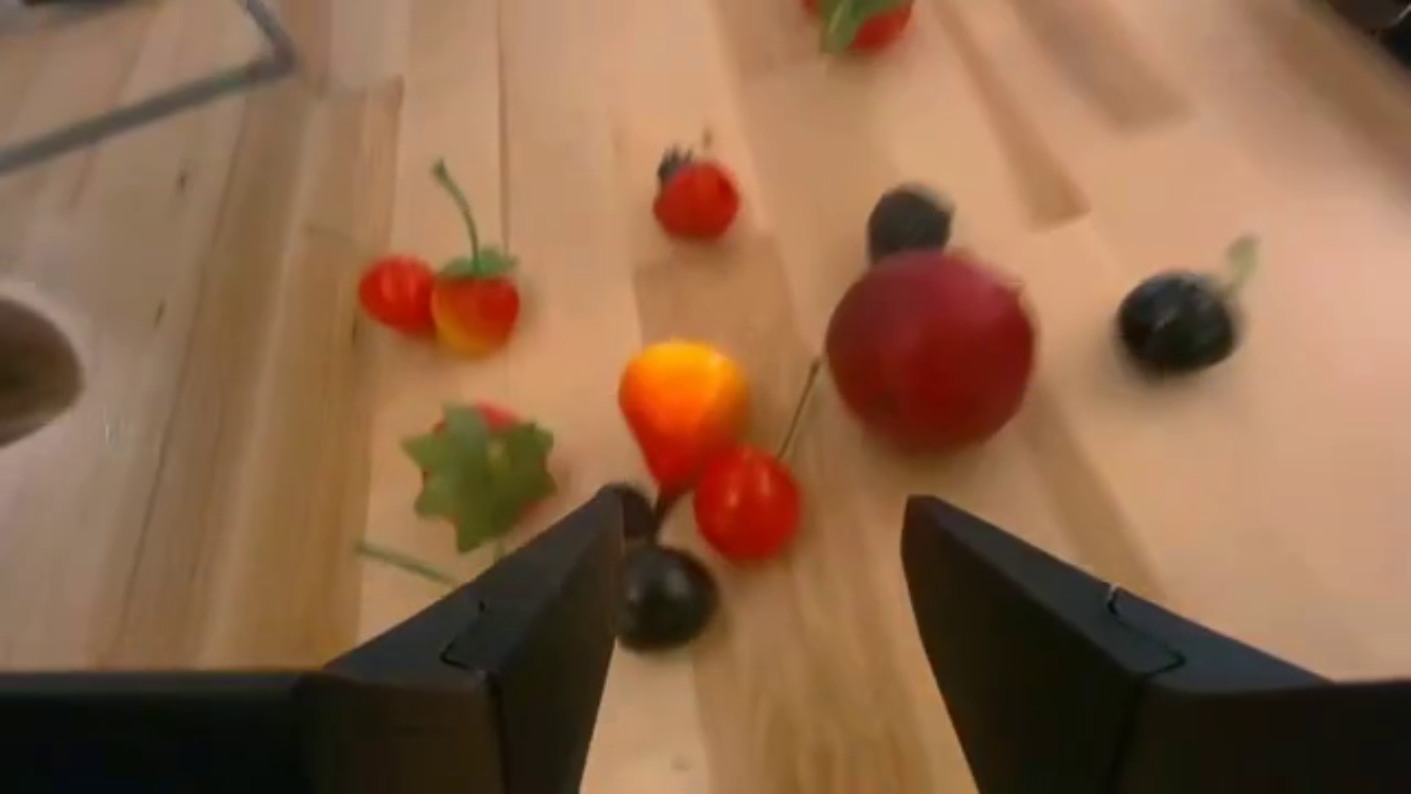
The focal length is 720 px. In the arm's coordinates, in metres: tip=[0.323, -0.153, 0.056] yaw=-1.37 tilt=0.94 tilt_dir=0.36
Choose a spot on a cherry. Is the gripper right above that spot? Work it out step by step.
Cherry: pixel (750, 506)
Spot straight below the gripper: (816, 639)
Error right in the image ≈ -0.011 m
Error up in the image ≈ 0.026 m
Image right, in the arm's axes = (cos(yaw), sin(yaw)) = (cos(-1.37), sin(-1.37)) = (0.199, -0.980)
Image up, in the arm's axes = (-sin(yaw), cos(yaw)) = (0.980, 0.199)
Move = error right × image right + error up × image up = -0.011 × (0.199, -0.980) + 0.026 × (0.980, 0.199) = (0.023, 0.016) m
Target = tip + move = (0.323, -0.153) + (0.023, 0.016) = (0.346, -0.137) m
Length of the move = √(0.023² + 0.016²) = 0.028 m
Lined up (within 0.02 m)? 0.028 ≥ 0.02, so no
